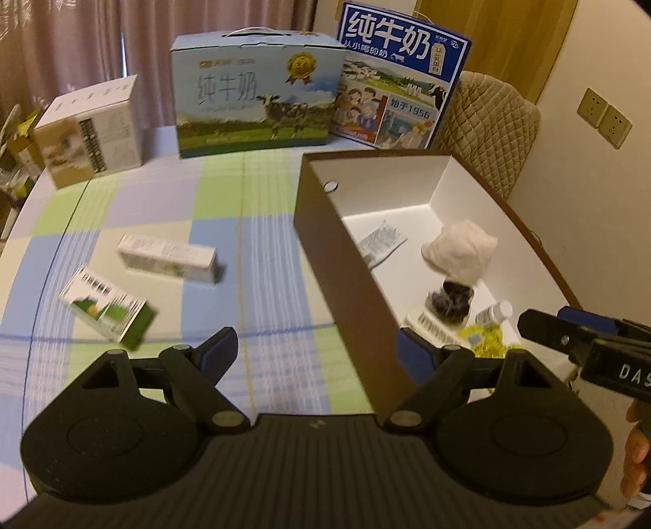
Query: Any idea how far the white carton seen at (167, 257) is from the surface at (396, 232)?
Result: 30.8 centimetres.
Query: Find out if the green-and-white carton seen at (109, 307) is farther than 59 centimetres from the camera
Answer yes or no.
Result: No.
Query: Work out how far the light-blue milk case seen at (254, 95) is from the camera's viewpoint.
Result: 42.3 centimetres.
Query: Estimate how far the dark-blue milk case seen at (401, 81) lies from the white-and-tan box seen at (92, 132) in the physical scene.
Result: 52.7 centimetres.
